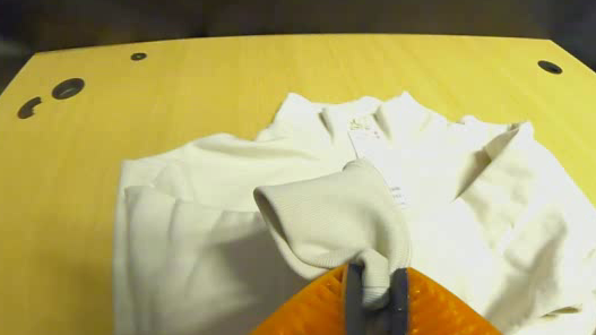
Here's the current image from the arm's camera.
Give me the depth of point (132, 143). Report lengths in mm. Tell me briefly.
In this image, the depth of point (132, 143) is roughly 397 millimeters.
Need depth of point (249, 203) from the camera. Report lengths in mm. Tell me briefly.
Relative to the camera, point (249, 203) sits at a depth of 330 millimeters.
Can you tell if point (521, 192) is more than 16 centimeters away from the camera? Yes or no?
yes
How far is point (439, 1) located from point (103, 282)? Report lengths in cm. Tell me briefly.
Point (103, 282) lies at a distance from point (439, 1) of about 64.9 centimeters.
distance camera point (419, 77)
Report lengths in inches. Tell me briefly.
The depth of point (419, 77) is 19.8 inches.
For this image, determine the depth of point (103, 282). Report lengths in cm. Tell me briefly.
The z-distance from the camera to point (103, 282) is 26.8 centimeters.
